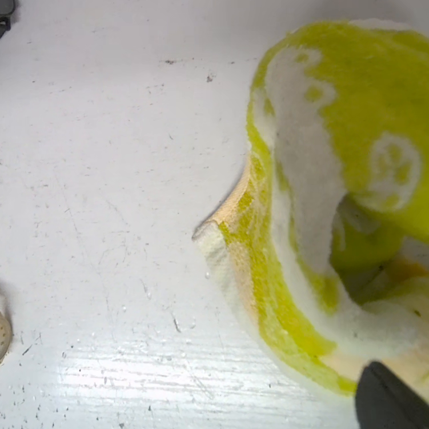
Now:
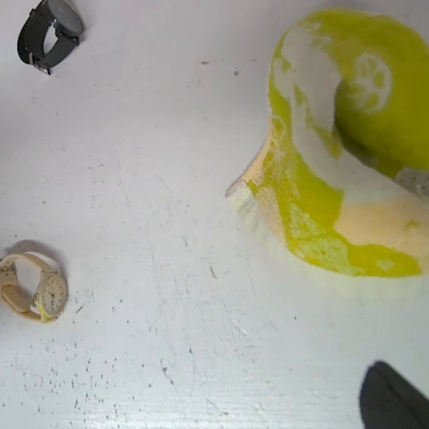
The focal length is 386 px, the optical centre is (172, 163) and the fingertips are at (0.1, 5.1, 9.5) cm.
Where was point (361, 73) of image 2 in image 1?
[378, 176]
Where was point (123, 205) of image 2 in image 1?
[72, 236]
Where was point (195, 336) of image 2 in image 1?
[155, 393]
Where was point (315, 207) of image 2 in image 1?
[297, 332]
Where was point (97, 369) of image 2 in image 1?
[48, 417]
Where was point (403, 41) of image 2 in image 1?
out of view
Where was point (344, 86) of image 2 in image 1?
[350, 200]
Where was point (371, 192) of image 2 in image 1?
[376, 349]
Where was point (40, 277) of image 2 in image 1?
out of view
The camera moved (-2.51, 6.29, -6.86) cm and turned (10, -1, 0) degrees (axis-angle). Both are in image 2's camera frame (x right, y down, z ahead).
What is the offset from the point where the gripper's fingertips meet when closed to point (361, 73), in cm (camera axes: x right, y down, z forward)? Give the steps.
Same point in image 1: (378, 176)
Lens distortion: small
With the camera's turn undone = (378, 176) rotated by (-10, 1, 0) degrees = (391, 245)
Disparity in y = 245 - 73 = 172 px
Pixels from centre = 245 - 163 = 82 px
Depth = (focal length · move down - pixels from centre · move ahead) / disparity = (386 · 6.29 - 82 · (-6.86)) / 172 = (2427.94 - (-562.52)) / 172 = 2990.46 / 172 = 17.4 cm
Right of the camera ≈ 8.6 cm
Down from the camera ≈ -3.8 cm
From the fingertips = (right, down, depth) - fingertips = (8.6, -3.8, 17.4) - (0.1, 5.1, 9.5) = (8.5, -8.9, 7.9) cm
Between the fingers? no
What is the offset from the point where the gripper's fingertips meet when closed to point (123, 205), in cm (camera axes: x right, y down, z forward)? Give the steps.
Same point in image 1: (72, 236)
Lens distortion: small
With the camera's turn undone = (72, 236) rotated by (-10, 1, 0) degrees = (74, 308)
Disparity in y = 308 - 205 = 103 px
Pixels from centre = 308 - 163 = 145 px
Depth = (focal length · move down - pixels from centre · move ahead) / disparity = (386 · 6.29 - 145 · (-6.86)) / 103 = (2427.94 - (-994.7)) / 103 = 3422.64 / 103 = 33.2 cm
Right of the camera ≈ -4.2 cm
Down from the camera ≈ 3.3 cm
From the fingertips = (right, down, depth) - fingertips = (-4.2, 3.3, 33.2) - (0.1, 5.1, 9.5) = (-4.3, -1.8, 23.7) cm
Between the fingers? no
